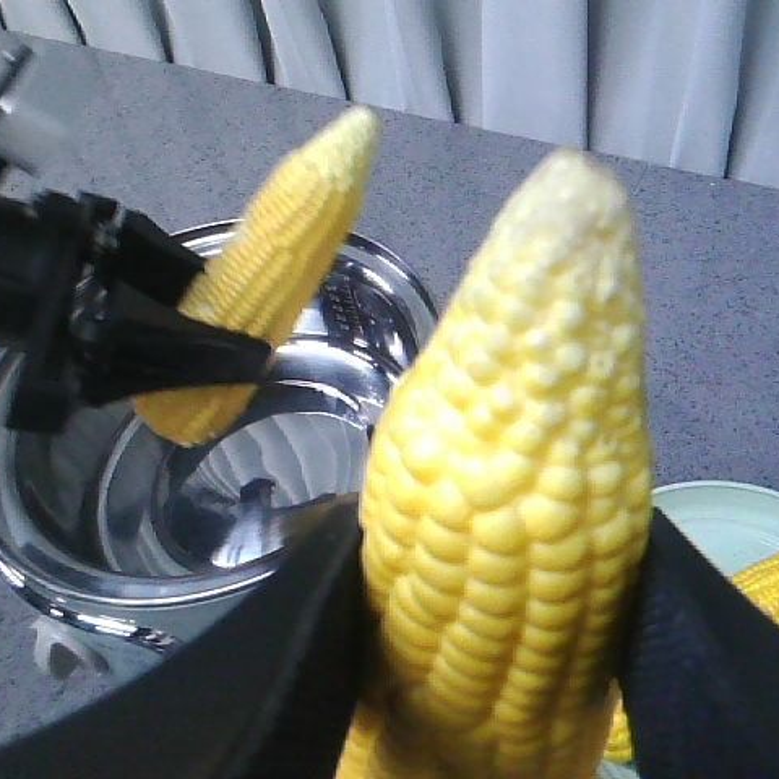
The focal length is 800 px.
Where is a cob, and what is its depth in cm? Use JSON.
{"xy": [505, 512], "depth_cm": 9.2}
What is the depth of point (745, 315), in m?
0.591
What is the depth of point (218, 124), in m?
0.778
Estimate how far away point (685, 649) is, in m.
0.084
